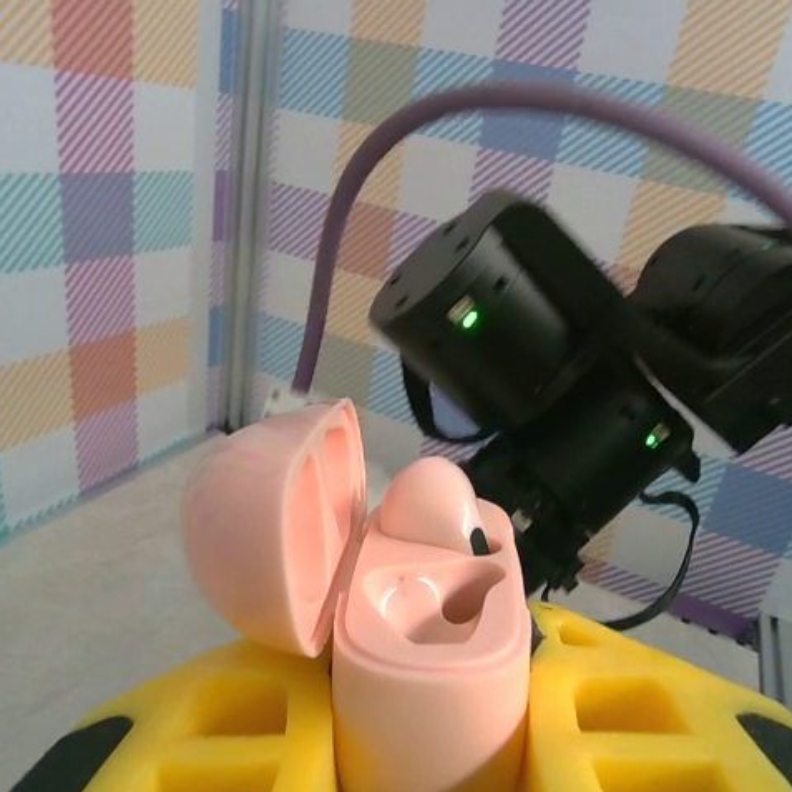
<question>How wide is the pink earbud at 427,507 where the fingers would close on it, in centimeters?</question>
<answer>Approx. 1.2 cm.</answer>
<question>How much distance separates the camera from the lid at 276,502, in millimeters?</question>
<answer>Approx. 64 mm.</answer>
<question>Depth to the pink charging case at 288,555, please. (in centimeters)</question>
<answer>Approx. 6.3 cm.</answer>
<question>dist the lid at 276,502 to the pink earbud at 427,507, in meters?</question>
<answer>Approx. 0.024 m.</answer>
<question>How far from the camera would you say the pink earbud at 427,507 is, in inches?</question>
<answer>Approx. 3.2 in.</answer>
